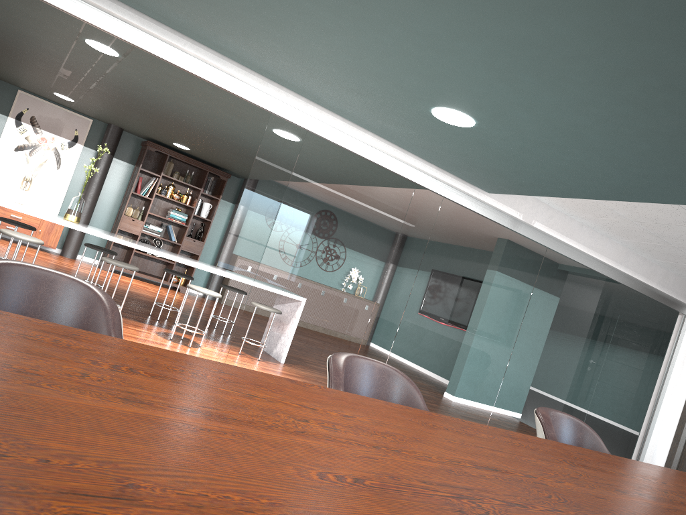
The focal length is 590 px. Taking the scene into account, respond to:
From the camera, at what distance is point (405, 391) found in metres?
2.13

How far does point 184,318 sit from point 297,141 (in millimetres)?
3472

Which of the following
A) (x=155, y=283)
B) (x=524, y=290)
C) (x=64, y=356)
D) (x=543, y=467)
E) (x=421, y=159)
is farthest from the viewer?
(x=155, y=283)

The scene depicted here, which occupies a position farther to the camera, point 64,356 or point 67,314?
point 67,314

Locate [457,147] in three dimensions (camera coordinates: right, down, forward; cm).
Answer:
(73, -70, 377)

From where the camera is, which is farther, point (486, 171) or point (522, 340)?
point (522, 340)

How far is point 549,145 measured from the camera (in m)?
3.15

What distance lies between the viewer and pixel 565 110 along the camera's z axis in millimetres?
2633

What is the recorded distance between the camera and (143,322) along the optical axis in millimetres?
5613

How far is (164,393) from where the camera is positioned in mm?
1035

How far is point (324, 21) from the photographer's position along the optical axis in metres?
2.58

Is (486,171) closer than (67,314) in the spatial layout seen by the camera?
No

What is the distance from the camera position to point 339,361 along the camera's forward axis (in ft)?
6.57

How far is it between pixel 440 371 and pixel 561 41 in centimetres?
327

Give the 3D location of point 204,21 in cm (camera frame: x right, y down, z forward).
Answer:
(-72, -123, 309)

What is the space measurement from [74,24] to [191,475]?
4119mm

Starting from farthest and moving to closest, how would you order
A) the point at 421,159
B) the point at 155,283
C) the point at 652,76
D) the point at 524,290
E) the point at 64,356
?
the point at 155,283 → the point at 524,290 → the point at 421,159 → the point at 652,76 → the point at 64,356

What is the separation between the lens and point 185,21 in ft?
10.5

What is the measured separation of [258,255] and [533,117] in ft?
6.49

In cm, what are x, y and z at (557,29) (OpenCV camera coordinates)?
(72, -77, 201)

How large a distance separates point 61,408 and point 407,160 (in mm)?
3743

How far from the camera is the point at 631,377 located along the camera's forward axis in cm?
615

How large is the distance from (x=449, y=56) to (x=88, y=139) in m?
7.52
